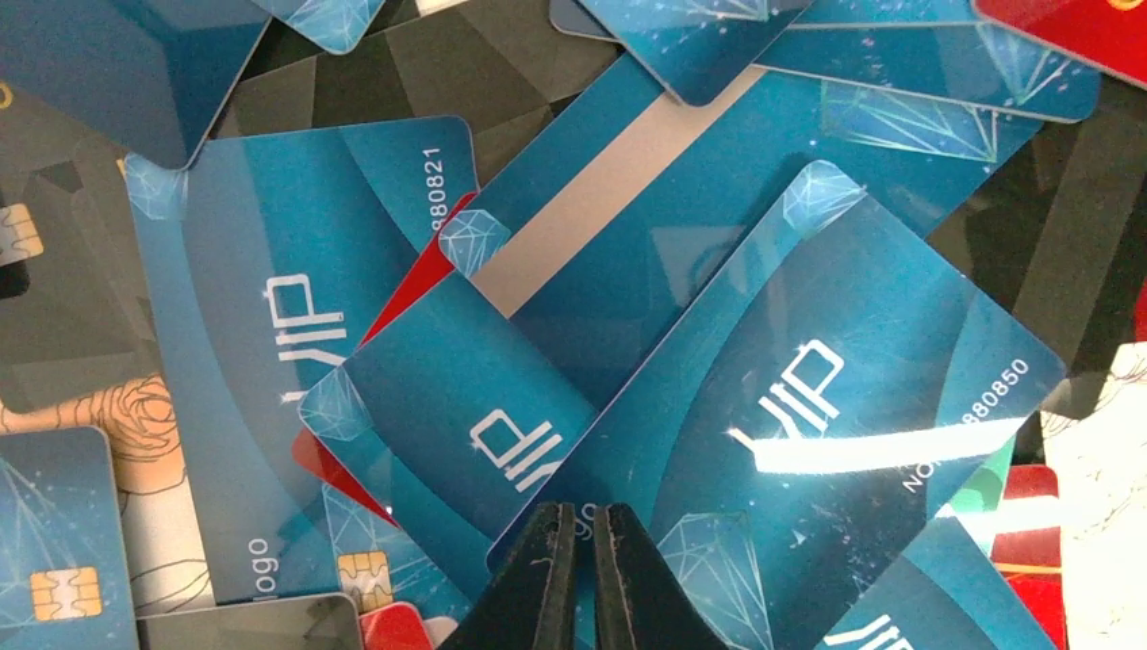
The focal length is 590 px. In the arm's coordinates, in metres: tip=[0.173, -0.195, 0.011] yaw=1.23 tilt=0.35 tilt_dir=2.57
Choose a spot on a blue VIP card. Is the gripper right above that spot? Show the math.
Blue VIP card: pixel (65, 592)
Going straight down, the gripper lands at: (587, 534)
Gap right in the image ≈ -0.088 m
Gap up in the image ≈ -0.010 m
Image right, in the arm's axes = (cos(yaw), sin(yaw)) = (cos(1.23), sin(1.23)) = (0.334, 0.942)
Image up, in the arm's axes = (-sin(yaw), cos(yaw)) = (-0.942, 0.334)
Move = gap right · image right + gap up · image up = -0.088 · (0.334, 0.942) + (-0.010) · (-0.942, 0.334) = (-0.020, -0.086) m
Target = tip + move = (0.173, -0.195) + (-0.020, -0.086) = (0.153, -0.281) m
Length of the move = √((-0.020)² + (-0.086)²) = 0.088 m
Lined up (within 0.02 m)? 0.088 ≥ 0.02, so no
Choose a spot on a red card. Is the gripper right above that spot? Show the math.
Red card: pixel (1105, 33)
Going straight down, the gripper lands at: (587, 534)
Gap right in the image ≈ 0.082 m
Gap up in the image ≈ 0.078 m
Image right, in the arm's axes = (cos(yaw), sin(yaw)) = (cos(1.23), sin(1.23)) = (0.334, 0.942)
Image up, in the arm's axes = (-sin(yaw), cos(yaw)) = (-0.942, 0.334)
Move = gap right · image right + gap up · image up = 0.082 · (0.334, 0.942) + 0.078 · (-0.942, 0.334) = (-0.046, 0.103) m
Target = tip + move = (0.173, -0.195) + (-0.046, 0.103) = (0.127, -0.092) m
Length of the move = √((-0.046)² + 0.103²) = 0.113 m
Lined up (within 0.02 m)? 0.113 ≥ 0.02, so no
